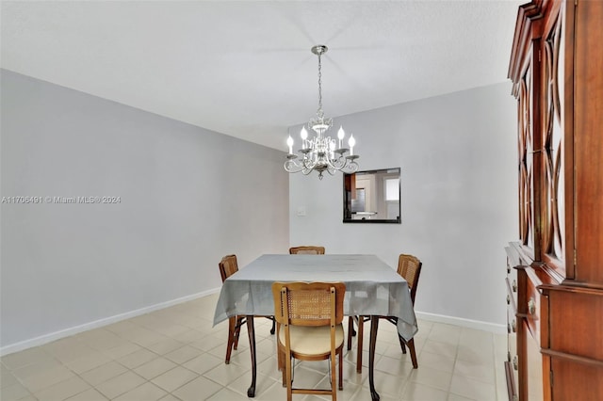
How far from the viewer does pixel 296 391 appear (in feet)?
5.87

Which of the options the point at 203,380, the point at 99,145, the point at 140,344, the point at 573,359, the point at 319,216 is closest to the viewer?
the point at 573,359

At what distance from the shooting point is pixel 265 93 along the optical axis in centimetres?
327

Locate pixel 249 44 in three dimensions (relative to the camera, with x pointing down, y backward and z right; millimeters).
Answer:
(-1258, -2262, -422)

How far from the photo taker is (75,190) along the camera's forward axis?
311 cm

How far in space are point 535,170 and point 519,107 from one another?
0.70 metres

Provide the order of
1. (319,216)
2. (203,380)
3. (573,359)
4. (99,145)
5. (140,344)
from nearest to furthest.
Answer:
(573,359) < (203,380) < (140,344) < (99,145) < (319,216)

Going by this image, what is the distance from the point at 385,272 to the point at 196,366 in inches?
70.3

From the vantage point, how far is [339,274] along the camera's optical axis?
222 centimetres

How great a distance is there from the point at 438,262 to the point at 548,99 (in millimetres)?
2579

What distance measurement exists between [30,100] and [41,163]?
62 cm

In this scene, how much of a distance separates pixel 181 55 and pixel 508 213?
140 inches

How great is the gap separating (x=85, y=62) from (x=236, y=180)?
9.45ft

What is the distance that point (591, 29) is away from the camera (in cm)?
80

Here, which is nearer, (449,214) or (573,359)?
(573,359)

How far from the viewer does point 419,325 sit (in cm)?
320

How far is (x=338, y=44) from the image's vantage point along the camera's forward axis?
7.47 ft

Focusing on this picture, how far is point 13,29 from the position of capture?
2.07 meters

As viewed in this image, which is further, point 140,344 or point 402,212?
point 402,212

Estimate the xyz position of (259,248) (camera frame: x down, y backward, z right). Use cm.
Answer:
(96, -566, -85)

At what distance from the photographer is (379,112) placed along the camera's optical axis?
376 centimetres

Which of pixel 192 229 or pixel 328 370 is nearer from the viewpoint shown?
pixel 328 370

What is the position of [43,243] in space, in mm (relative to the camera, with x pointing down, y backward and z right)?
(436, -2854, -2622)
